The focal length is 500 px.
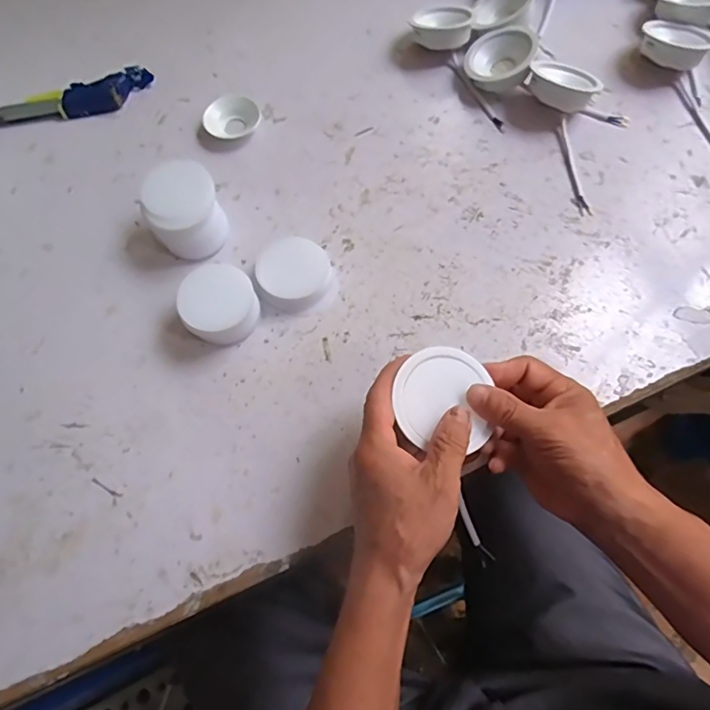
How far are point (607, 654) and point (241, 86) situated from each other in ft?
2.143

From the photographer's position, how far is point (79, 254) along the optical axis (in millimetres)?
457

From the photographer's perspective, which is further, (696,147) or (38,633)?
(696,147)

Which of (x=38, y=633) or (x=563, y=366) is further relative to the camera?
(x=563, y=366)

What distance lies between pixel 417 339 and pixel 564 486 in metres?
0.166

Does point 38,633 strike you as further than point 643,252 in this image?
No

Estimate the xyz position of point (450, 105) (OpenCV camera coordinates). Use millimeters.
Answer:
(100, -264, 531)

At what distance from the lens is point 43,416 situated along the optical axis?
15.89 inches

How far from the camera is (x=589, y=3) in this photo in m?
0.590

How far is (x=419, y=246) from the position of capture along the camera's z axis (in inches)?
18.08

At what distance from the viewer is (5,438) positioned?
15.68 inches

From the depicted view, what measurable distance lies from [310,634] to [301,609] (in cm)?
2.5

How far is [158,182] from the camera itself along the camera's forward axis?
426mm

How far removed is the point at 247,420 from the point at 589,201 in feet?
1.218

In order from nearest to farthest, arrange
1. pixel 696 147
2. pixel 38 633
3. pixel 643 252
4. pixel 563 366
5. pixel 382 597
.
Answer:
pixel 382 597
pixel 38 633
pixel 563 366
pixel 643 252
pixel 696 147

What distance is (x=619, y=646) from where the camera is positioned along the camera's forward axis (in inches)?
17.08

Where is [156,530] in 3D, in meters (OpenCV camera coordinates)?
(-0.144, 0.127, 0.365)

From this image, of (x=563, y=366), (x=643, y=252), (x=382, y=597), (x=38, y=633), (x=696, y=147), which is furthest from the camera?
(x=696, y=147)

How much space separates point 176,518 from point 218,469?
45 mm

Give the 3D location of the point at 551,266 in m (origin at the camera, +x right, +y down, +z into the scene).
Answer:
(0.175, -0.079, 0.448)

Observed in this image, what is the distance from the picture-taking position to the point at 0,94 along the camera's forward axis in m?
0.536

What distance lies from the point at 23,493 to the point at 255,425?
0.590 feet

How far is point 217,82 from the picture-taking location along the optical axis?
0.547 m
